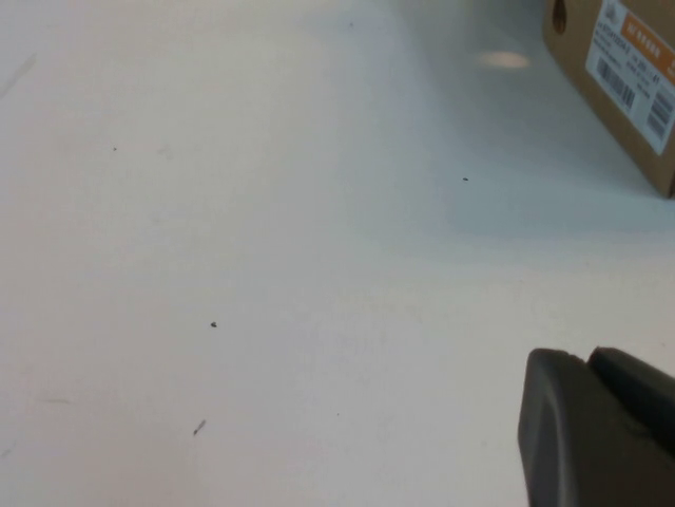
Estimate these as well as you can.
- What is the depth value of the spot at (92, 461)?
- 23.0 cm.
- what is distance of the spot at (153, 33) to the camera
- Depth: 49.7 cm.
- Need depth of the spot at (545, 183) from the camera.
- 36.2 cm or so.
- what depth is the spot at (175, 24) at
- The depth is 50.9 cm.
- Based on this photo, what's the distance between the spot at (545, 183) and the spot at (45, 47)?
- About 36.7 cm apart.
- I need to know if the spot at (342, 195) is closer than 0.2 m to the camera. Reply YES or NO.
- NO
